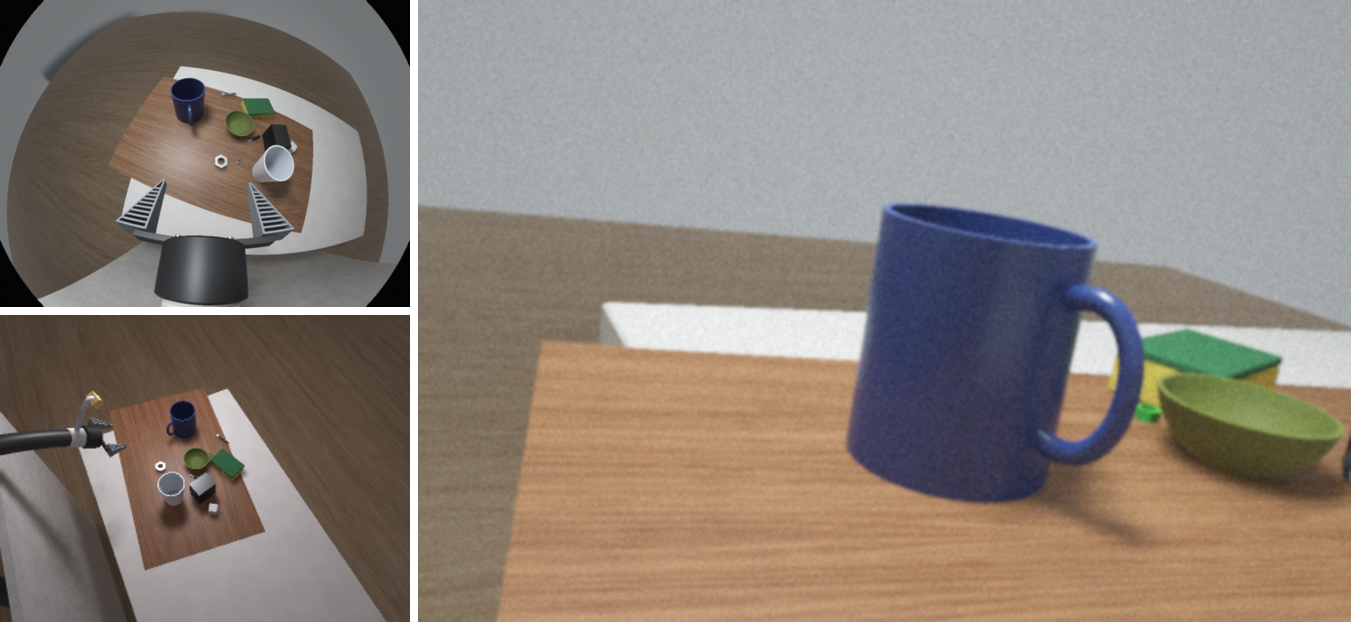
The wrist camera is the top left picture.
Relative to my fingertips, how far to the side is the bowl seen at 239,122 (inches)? right by 3.7 in
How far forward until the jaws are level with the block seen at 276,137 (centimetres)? 20.8 cm
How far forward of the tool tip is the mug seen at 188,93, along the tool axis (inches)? 13.2 in
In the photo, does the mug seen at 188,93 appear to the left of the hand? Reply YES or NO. YES
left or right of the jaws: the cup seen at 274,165 right
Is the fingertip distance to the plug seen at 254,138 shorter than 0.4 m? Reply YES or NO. YES
